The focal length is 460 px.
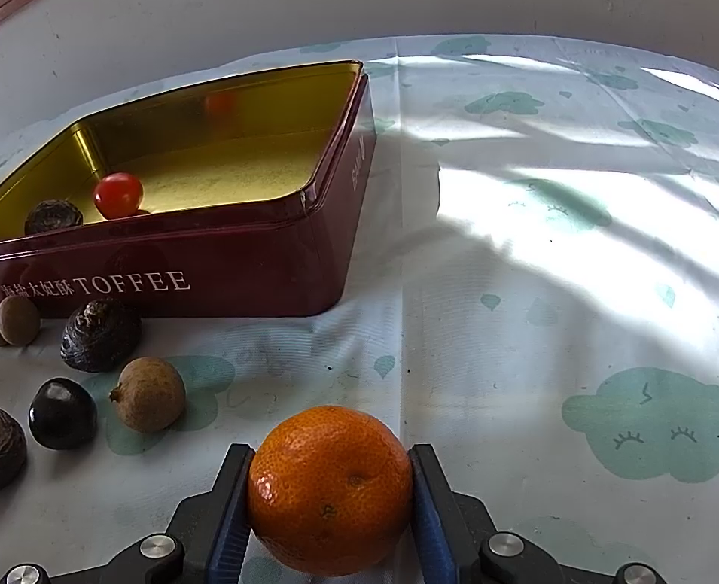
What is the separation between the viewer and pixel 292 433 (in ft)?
0.332

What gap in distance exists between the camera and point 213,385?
157 millimetres

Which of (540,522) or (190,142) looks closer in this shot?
(540,522)

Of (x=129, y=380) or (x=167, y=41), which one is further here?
(x=167, y=41)

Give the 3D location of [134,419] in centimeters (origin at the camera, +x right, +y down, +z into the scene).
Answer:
(-7.2, 4.0, 13.3)

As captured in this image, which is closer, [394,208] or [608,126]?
[394,208]

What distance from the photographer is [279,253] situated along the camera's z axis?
6.25 inches

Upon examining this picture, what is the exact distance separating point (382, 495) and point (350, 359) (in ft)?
0.221

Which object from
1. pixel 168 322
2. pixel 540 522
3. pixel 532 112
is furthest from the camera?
pixel 532 112

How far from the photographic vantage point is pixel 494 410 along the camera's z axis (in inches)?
5.34

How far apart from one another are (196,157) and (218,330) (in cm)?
18.2

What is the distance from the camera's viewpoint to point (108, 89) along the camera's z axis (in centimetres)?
66.8

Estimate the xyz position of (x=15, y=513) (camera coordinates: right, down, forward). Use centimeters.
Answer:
(-12.6, 7.8, 12.0)

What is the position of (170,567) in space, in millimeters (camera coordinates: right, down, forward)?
(-33, 48, 66)

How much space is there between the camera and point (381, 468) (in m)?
0.097

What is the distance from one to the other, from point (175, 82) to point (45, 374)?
0.456m

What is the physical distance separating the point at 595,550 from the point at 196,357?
0.494 feet

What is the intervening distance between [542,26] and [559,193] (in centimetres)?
49.4

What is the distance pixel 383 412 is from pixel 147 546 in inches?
3.37

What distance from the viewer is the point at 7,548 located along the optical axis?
0.110m

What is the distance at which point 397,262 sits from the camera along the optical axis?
192 mm

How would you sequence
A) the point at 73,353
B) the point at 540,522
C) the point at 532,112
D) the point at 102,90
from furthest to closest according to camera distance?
the point at 102,90, the point at 532,112, the point at 73,353, the point at 540,522

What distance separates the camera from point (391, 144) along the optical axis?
0.277m
